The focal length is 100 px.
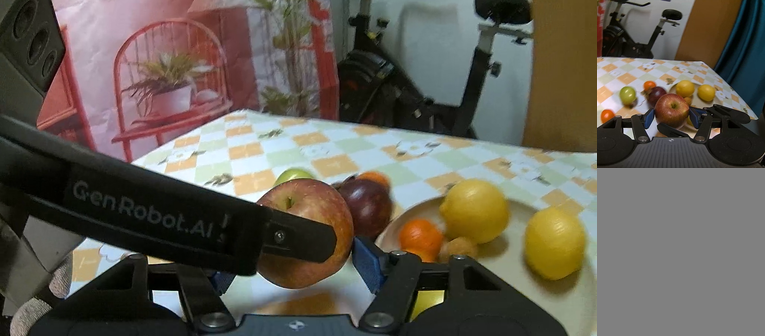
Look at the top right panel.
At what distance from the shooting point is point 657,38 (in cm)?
115.4

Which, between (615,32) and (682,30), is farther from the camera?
(682,30)

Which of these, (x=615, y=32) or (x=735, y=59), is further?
(x=615, y=32)

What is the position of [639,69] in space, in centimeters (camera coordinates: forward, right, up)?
(36.8, -17.0, 5.9)

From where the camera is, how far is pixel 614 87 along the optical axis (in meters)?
0.249

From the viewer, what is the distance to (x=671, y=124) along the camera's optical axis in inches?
5.06

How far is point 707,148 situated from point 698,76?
44.4 cm

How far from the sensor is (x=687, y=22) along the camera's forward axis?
552 millimetres

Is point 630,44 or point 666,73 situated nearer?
point 666,73

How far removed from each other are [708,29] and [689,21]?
0.140 metres

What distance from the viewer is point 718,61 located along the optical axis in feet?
2.315

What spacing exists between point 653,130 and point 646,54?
975 mm

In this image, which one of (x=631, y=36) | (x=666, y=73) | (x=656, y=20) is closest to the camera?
(x=666, y=73)

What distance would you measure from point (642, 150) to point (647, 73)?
351mm

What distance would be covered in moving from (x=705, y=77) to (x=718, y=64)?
0.290m

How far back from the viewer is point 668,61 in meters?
0.530

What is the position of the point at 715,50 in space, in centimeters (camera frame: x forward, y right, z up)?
(66.0, 25.7, 24.6)

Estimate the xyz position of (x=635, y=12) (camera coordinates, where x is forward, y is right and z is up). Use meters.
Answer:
(0.915, -0.565, 0.967)

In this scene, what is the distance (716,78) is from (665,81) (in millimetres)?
339

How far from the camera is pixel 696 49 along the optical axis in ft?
2.181

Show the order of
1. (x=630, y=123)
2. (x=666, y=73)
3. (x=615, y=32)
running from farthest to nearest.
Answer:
(x=615, y=32), (x=666, y=73), (x=630, y=123)

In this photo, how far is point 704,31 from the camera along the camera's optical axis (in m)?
0.583

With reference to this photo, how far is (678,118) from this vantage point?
0.131 metres
